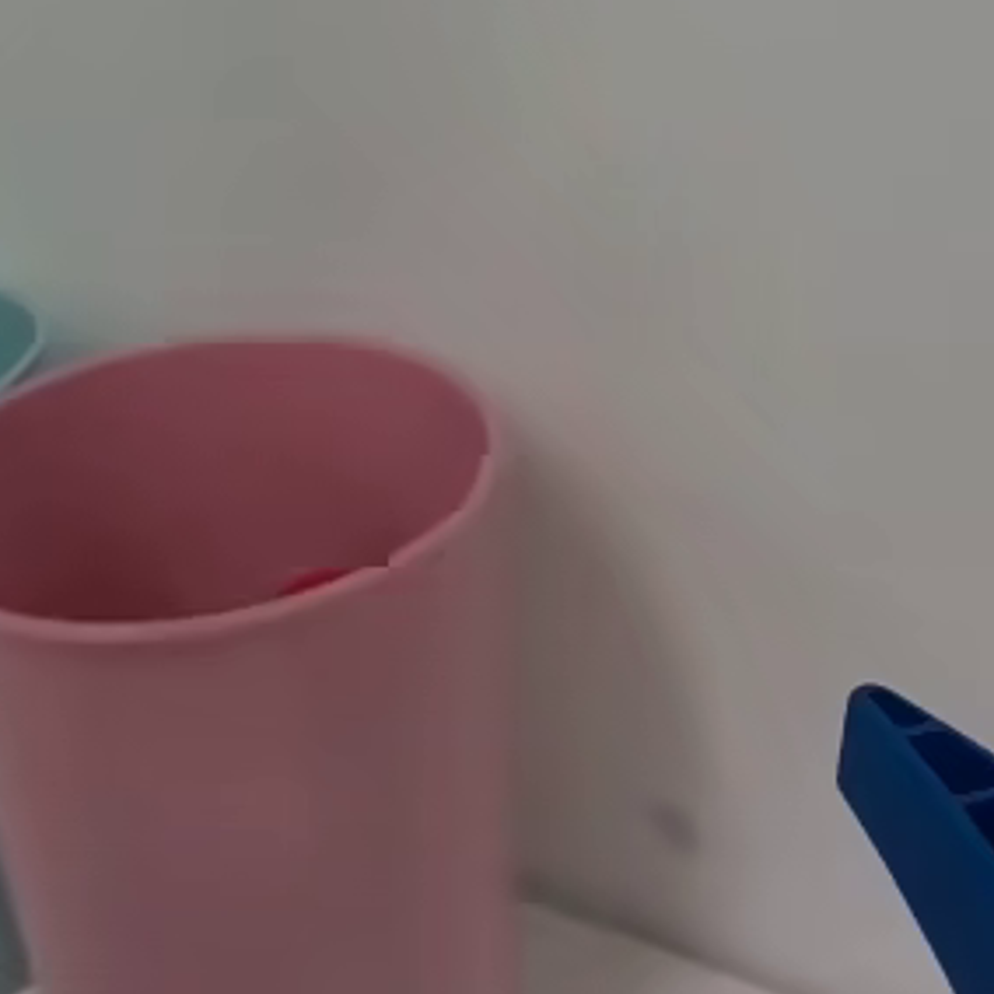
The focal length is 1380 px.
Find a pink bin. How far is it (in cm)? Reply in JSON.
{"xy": [229, 834], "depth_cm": 32.7}
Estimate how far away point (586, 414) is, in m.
0.42
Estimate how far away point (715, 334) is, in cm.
38.3
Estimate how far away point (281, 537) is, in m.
0.46
